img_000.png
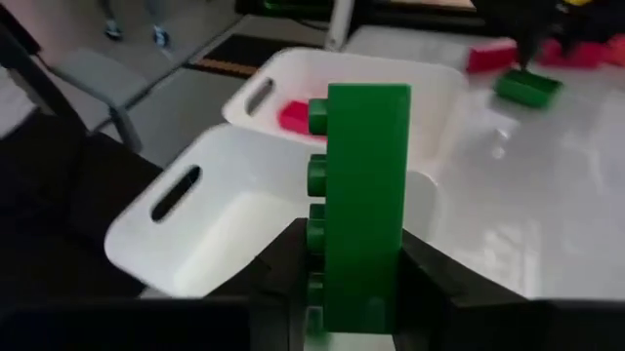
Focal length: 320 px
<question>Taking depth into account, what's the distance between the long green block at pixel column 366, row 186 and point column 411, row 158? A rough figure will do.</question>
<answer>That's roughly 27 centimetres.</answer>
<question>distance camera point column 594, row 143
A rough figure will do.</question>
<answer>Estimated at 33 centimetres.</answer>
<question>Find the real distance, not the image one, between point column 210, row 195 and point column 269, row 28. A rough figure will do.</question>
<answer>That's roughly 316 centimetres.</answer>
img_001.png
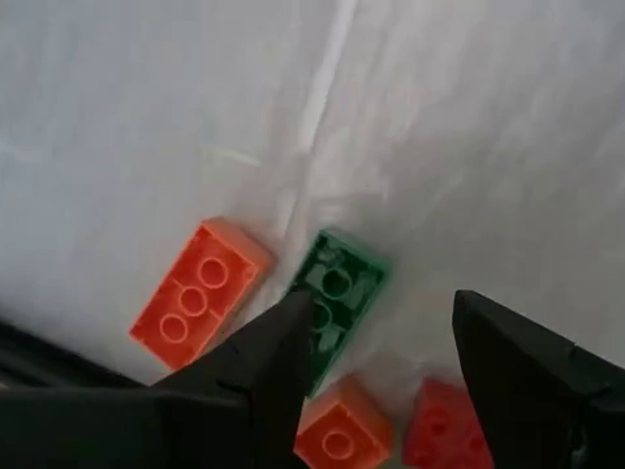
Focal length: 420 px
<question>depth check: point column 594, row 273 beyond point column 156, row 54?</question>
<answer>nope</answer>
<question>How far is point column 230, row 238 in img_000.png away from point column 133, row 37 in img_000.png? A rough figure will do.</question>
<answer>Around 364 centimetres, point to point.</answer>
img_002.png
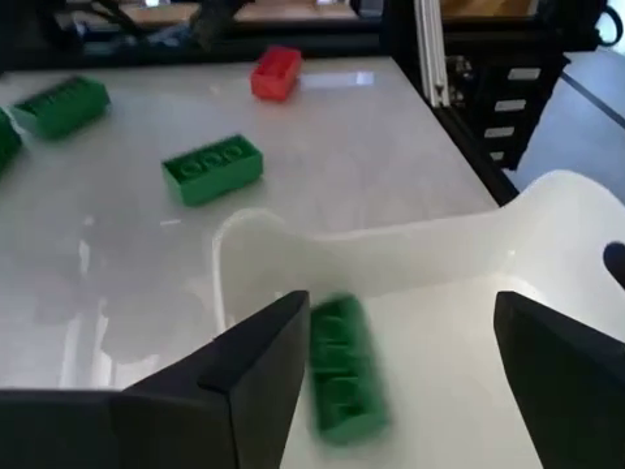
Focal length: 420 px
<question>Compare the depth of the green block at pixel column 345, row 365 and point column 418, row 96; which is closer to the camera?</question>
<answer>The green block at pixel column 345, row 365 is closer to the camera.</answer>
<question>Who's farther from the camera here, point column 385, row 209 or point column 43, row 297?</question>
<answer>Point column 385, row 209, I'd say.</answer>
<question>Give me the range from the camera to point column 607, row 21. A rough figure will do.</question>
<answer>Its depth is about 53 centimetres.</answer>
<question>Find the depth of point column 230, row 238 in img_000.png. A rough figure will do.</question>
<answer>It's about 29 centimetres away.</answer>
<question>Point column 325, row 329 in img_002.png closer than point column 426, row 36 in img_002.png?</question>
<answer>yep</answer>
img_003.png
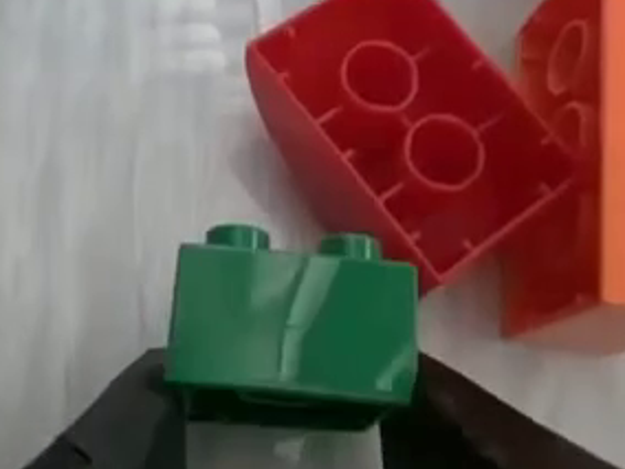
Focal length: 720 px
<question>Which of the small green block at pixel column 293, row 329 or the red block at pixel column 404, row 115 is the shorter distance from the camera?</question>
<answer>The small green block is the nearer one.</answer>
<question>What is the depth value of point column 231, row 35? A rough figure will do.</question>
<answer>It's roughly 14 centimetres from the lens.</answer>
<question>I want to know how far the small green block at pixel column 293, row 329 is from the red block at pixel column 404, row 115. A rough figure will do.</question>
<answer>Straight line: 5 centimetres.</answer>
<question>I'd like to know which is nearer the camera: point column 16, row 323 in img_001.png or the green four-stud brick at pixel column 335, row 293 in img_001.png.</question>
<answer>The green four-stud brick at pixel column 335, row 293 in img_001.png is closer to the camera.</answer>
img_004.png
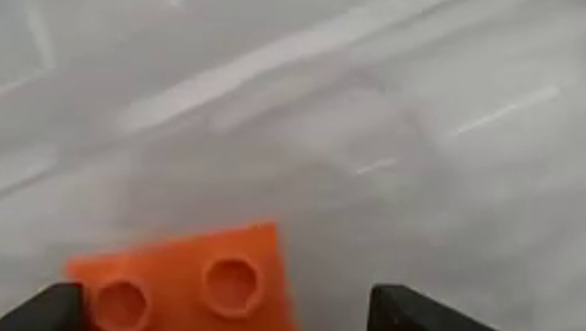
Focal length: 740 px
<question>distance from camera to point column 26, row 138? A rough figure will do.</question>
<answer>It's about 12 centimetres away.</answer>
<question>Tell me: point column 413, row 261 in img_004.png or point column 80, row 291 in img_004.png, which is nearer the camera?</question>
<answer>Pretty sure it's point column 80, row 291 in img_004.png.</answer>
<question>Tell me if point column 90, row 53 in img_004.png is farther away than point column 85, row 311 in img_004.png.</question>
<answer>yep</answer>
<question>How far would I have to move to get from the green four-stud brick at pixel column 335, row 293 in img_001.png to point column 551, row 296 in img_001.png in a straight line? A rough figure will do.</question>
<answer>I'd say 9 centimetres.</answer>
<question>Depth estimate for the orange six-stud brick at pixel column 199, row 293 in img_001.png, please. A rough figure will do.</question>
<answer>The camera is 18 centimetres from the orange six-stud brick at pixel column 199, row 293 in img_001.png.</answer>
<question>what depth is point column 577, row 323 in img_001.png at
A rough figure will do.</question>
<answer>17 centimetres or so.</answer>
